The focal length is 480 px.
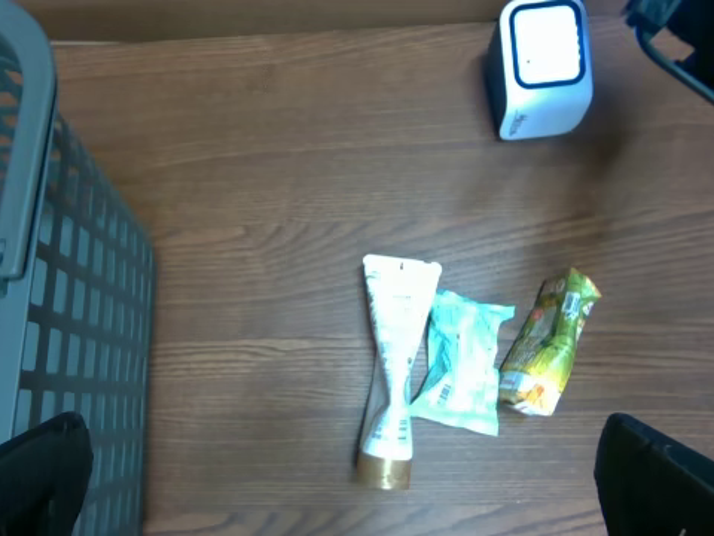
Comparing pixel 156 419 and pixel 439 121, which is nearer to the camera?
pixel 156 419

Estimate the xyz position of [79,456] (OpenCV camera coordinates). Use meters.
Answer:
(-0.054, 0.037, 0.091)

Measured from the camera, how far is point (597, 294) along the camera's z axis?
0.452 m

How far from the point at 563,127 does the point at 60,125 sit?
482 mm

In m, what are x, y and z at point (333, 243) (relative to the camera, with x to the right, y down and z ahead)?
(-0.025, -0.026, 0.518)

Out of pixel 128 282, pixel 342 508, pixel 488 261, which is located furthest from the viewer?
pixel 488 261

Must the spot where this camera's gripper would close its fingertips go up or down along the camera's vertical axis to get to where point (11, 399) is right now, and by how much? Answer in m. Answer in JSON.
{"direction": "down", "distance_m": 0.024}

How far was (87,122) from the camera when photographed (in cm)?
55.8

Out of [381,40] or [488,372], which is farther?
[381,40]

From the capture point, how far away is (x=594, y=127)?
0.557 metres

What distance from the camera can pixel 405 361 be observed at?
440 millimetres

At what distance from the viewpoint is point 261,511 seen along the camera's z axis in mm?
445

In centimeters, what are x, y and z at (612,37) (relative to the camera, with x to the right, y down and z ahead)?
(30.6, -27.6, 59.0)

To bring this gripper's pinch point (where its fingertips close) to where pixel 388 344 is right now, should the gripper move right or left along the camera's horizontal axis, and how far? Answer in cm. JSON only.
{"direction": "right", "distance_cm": 3.4}

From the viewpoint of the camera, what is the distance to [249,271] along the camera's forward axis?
50.9 centimetres

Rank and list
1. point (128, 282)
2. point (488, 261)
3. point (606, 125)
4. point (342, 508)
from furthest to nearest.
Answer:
1. point (606, 125)
2. point (488, 261)
3. point (342, 508)
4. point (128, 282)

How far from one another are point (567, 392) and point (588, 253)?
14.6cm

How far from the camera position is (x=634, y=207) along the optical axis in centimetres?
53.0

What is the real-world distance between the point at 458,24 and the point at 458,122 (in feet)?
0.450

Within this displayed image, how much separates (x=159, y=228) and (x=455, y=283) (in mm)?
325

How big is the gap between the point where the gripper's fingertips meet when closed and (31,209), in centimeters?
21.4

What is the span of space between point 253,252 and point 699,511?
47.7 centimetres

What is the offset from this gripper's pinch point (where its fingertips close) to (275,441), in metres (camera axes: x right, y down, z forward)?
(-0.073, 0.133, 0.367)

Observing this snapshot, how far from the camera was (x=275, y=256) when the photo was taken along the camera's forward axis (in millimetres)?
514

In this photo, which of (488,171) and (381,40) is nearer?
(488,171)

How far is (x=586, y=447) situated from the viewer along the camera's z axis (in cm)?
46.3

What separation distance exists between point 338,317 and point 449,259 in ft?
0.433
